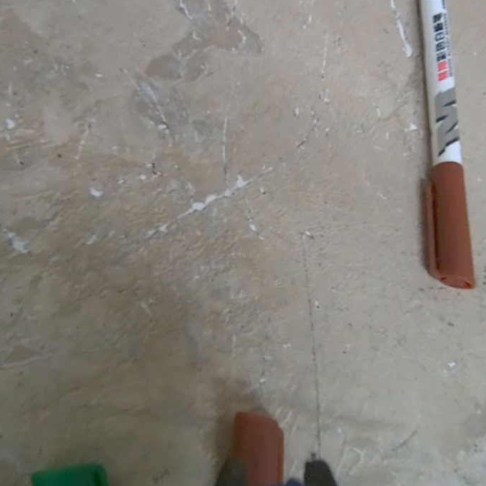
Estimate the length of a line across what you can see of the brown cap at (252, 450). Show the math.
Real size ≈ 1.4 cm
Endpoints: (230, 450), (284, 450)
Apparent size = 284 - 230 = 54 px
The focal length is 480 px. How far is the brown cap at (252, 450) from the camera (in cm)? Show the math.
Depth = focal length * real size / apparent size = 480 * 1.4 / 54 = 12.4 cm
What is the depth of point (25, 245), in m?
0.122
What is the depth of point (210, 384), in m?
0.129
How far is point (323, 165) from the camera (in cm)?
16.4
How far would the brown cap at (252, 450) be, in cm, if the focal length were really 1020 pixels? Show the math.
Depth = focal length * real size / apparent size = 1020 * 1.4 / 54 = 26.4 cm
